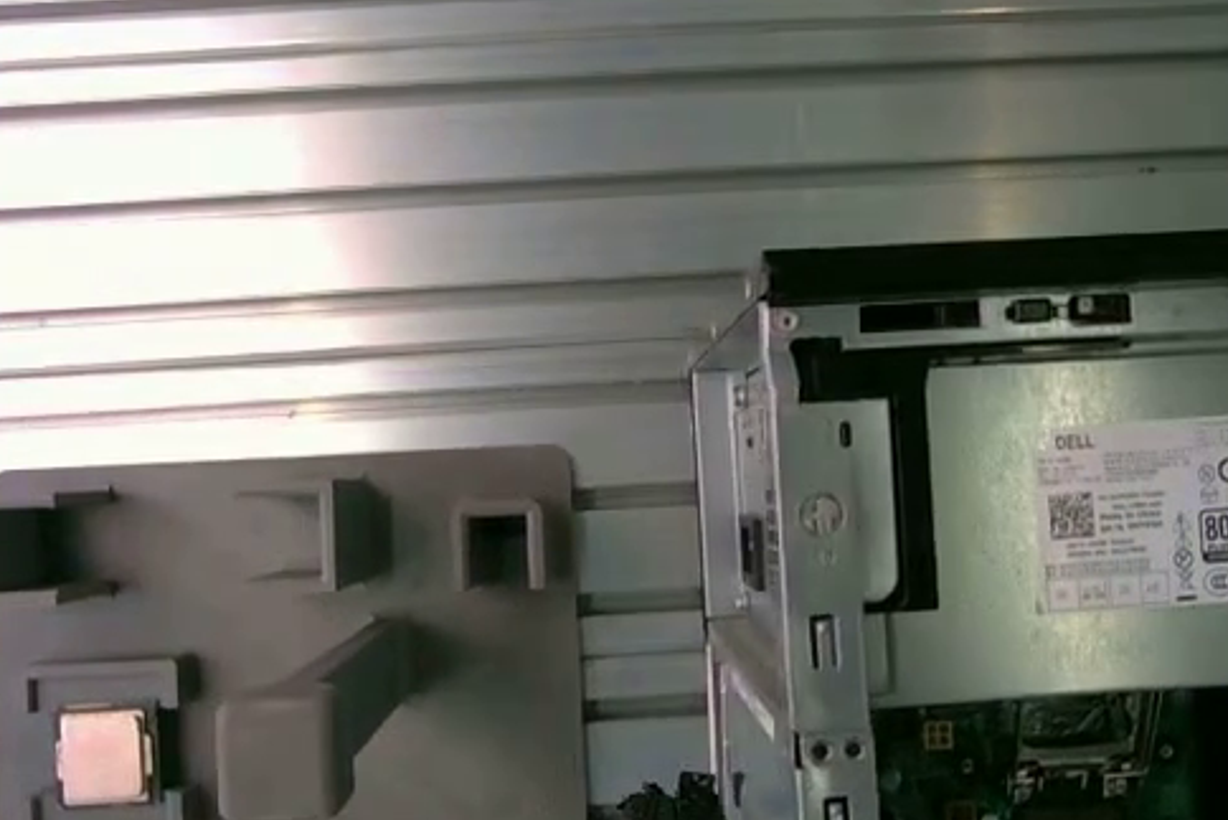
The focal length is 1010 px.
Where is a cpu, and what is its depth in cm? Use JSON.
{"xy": [107, 755], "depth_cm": 35.7}
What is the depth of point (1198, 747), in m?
0.369
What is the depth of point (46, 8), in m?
0.389
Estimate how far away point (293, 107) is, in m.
0.389
